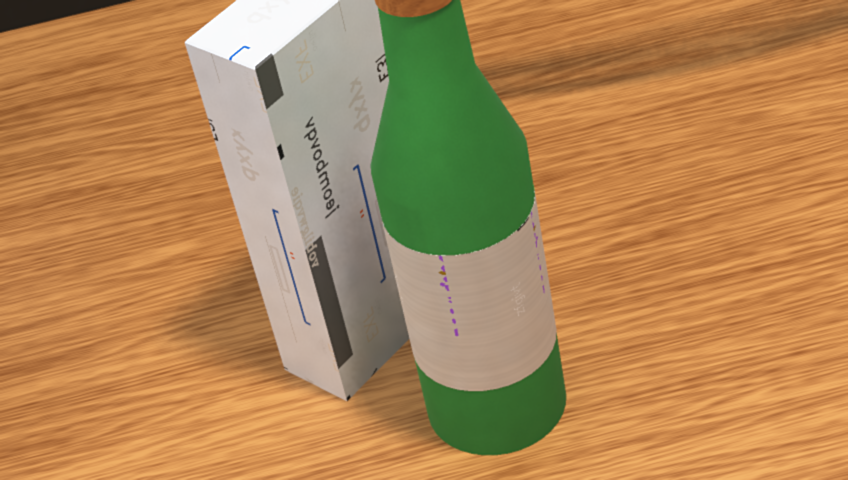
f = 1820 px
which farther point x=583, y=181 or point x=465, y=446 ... point x=583, y=181
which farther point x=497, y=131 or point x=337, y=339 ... point x=337, y=339
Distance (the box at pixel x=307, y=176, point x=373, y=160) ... 4.3cm
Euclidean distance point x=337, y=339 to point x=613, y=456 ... 12.6cm
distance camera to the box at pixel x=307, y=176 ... 71.5cm
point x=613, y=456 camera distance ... 74.5cm
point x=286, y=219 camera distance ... 72.4cm
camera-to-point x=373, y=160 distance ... 68.2cm
